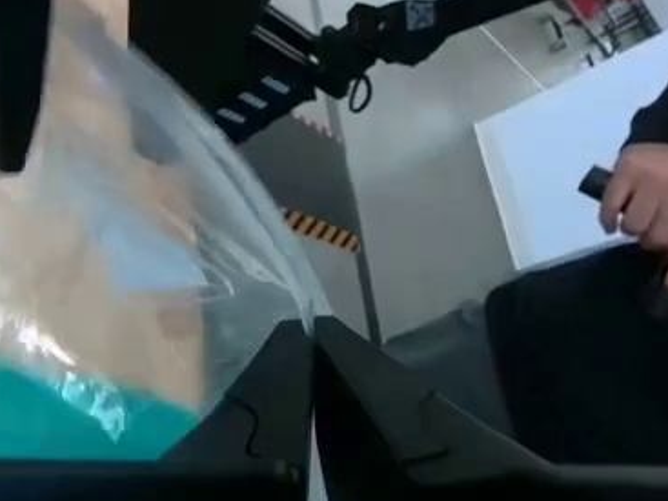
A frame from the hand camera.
Estimate, in the real 3D scene, the distance from the spot at column 368, row 281 to the spot at column 375, row 15. I need it in centimetres. Roughly is fine. Just the number.
159
Distance of the spot at column 341, row 168 from the lens? I need it in centimetres. Roughly is fine. Just the number.
241
How much is the distance from the spot at column 386, row 317 to the spot at column 485, row 214? I need it in centimetres. Roughly is fine. Just the number.
150
the camera and the spot at column 485, row 214 less than 200 centimeters apart?
no
